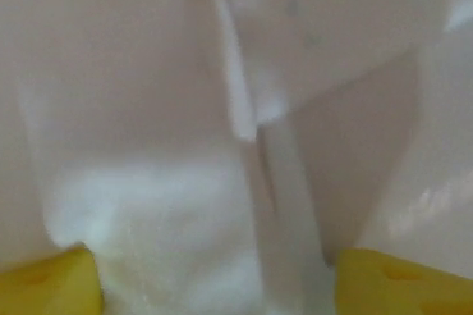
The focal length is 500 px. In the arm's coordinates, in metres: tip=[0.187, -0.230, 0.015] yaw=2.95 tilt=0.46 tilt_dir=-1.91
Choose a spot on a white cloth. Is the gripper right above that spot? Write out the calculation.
White cloth: at (180, 255)
Going straight down, the gripper lands at: (216, 275)
Gap right in the image ~ -0.006 m
Gap up in the image ~ 0.005 m
Image right, in the arm's axes = (cos(yaw), sin(yaw)) = (cos(2.95), sin(2.95)) = (-0.982, 0.190)
Image up, in the arm's axes = (-sin(yaw), cos(yaw)) = (-0.190, -0.982)
Move = gap right * image right + gap up * image up = -0.006 * (-0.982, 0.190) + 0.005 * (-0.190, -0.982) = (0.005, -0.006) m
Goal = tip + move = (0.187, -0.230) + (0.005, -0.006) = (0.192, -0.236) m
Distance to move = sqrt(0.005**2 + (-0.006)**2) = 0.008 m
Lined up (within 0.02 m)? 0.008 < 0.02, so yes
